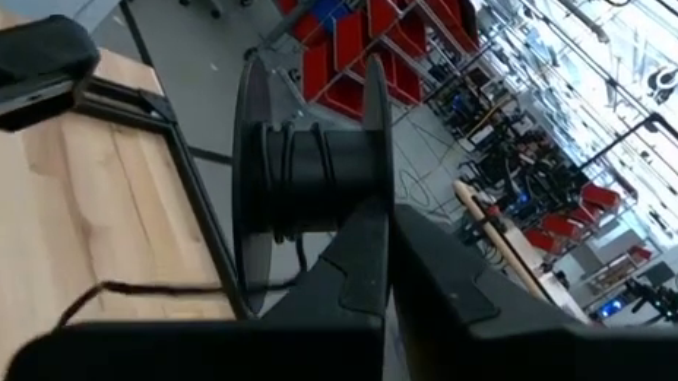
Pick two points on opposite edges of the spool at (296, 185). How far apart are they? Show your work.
Actual size ≈ 3.9 cm
Edges: (233, 185), (392, 185)
Size in pixels = 392 − 233 = 159 px
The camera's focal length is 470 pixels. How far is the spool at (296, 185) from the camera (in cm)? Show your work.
Distance from the camera = focal length × actual size / size in pixels = 470 × 3.9 / 159 = 11.5 cm
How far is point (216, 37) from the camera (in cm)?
346.9
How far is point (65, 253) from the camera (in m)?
0.498
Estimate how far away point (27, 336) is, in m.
0.415
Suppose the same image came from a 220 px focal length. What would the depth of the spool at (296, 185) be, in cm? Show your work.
Distance from the camera = focal length × actual size / size in pixels = 220 × 3.9 / 159 = 5.4 cm
